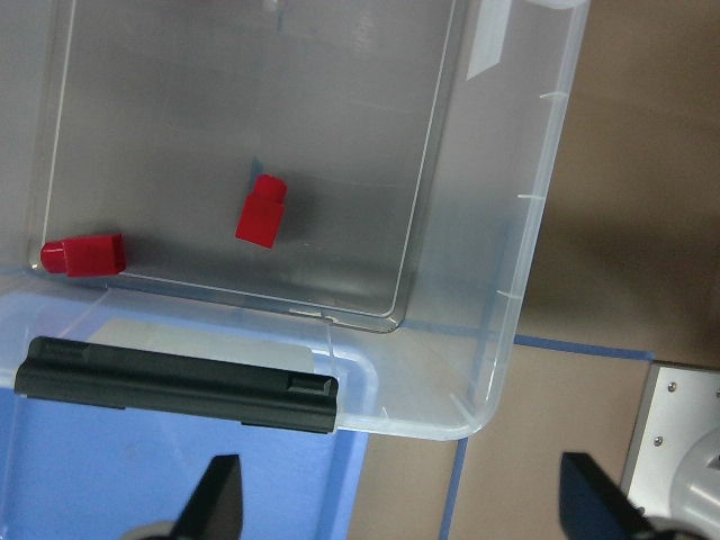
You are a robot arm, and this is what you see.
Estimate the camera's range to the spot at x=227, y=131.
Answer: Close to 17.5 inches.
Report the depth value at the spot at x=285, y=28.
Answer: Around 17.3 inches.
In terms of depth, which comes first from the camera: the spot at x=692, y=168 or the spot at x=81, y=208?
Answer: the spot at x=81, y=208
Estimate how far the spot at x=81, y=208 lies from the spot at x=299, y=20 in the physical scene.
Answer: About 9.5 inches, straight-line.
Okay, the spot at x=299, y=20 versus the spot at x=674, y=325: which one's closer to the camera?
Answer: That's the spot at x=299, y=20.
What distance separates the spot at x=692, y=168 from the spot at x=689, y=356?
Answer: I get 7.8 inches.
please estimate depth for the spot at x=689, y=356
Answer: The depth is 21.8 inches.
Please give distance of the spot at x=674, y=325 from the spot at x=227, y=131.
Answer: That's roughly 19.1 inches.
